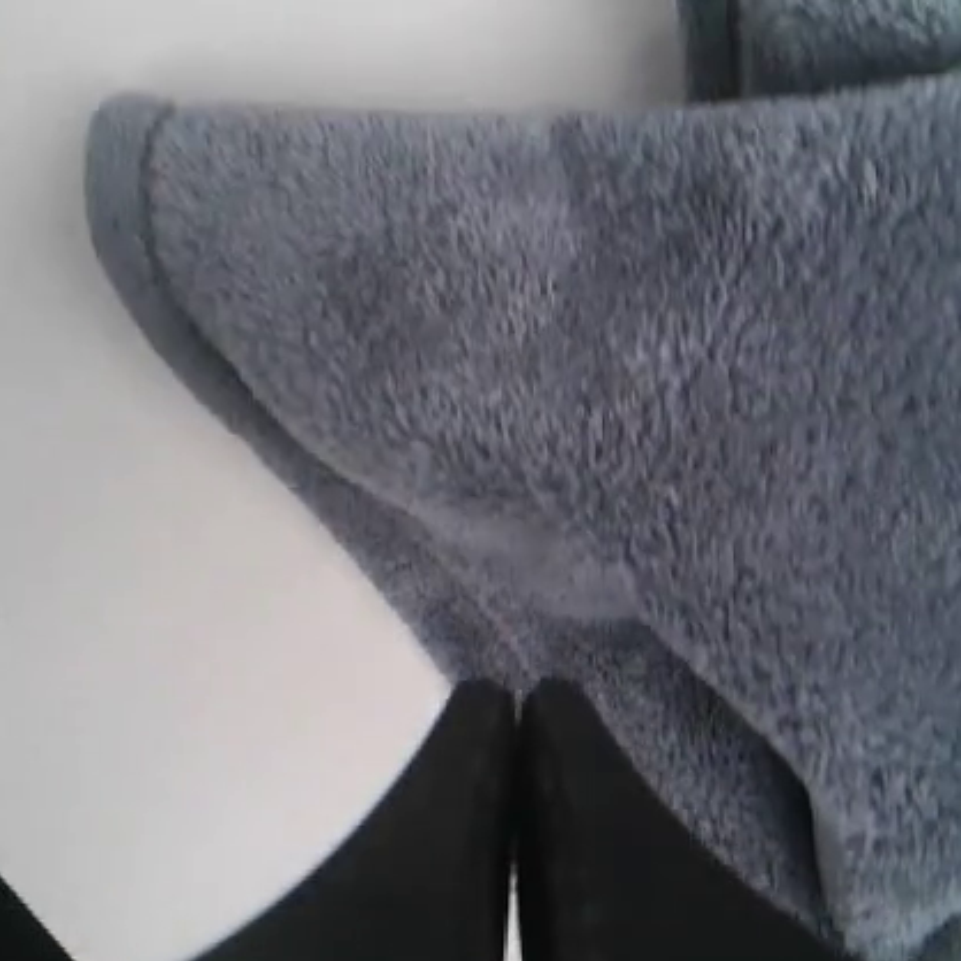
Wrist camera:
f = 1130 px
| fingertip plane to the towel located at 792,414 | 2.2in. |
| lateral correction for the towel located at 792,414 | Right. |
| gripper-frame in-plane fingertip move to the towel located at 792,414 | 1.6in right, 1.1in up. |
